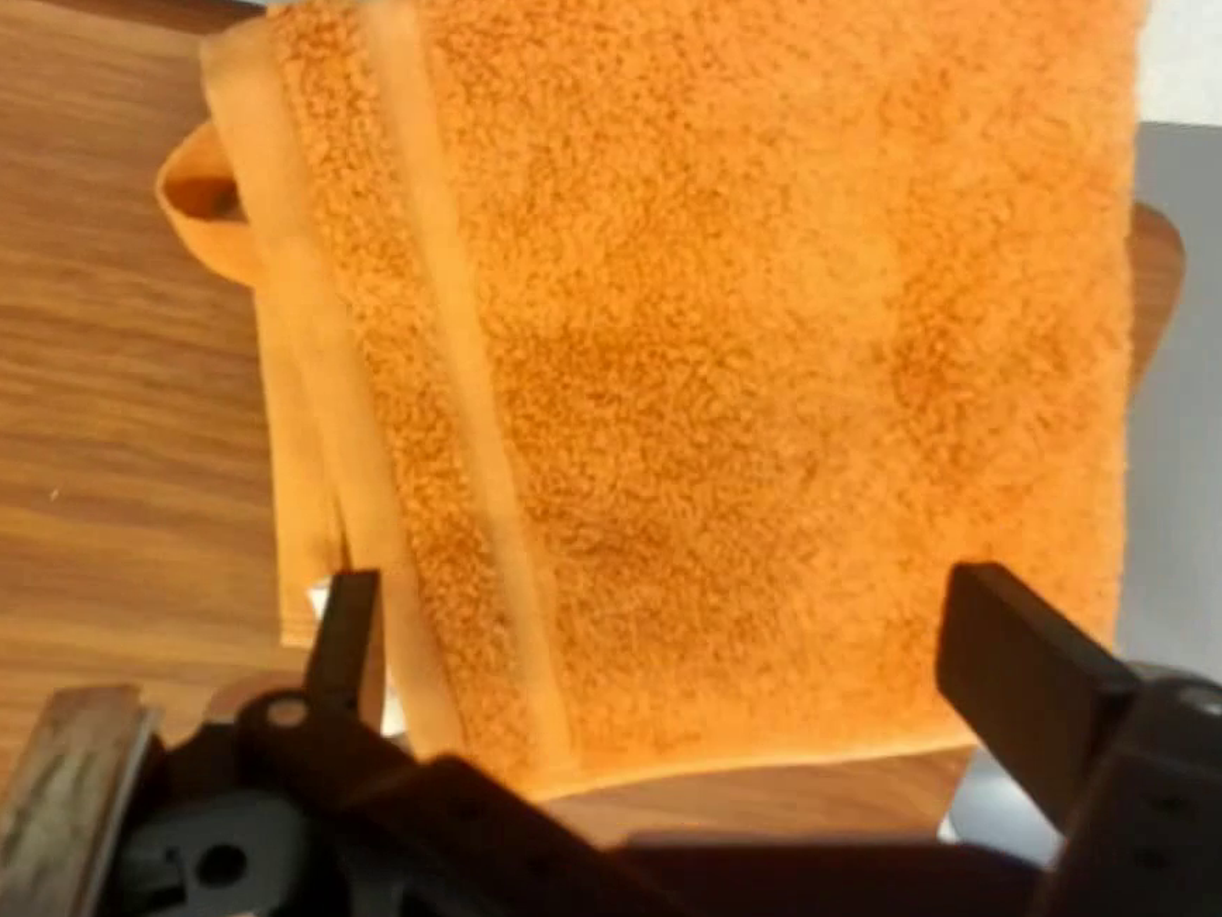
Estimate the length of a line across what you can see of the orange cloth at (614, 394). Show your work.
Physical size ~ 15.8 cm
Edges: (266, 394), (1126, 394)
Size in pixels = 1126 - 266 = 860 px
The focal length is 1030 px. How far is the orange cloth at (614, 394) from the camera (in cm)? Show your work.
Depth = focal length * physical size / size in pixels = 1030 * 15.8 / 860 = 18.9 cm
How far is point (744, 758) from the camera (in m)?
0.205
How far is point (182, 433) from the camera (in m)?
0.239
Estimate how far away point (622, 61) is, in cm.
17.6
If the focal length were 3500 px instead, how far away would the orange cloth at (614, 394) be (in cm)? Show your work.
Depth = focal length * physical size / size in pixels = 3500 * 15.8 / 860 = 64.3 cm
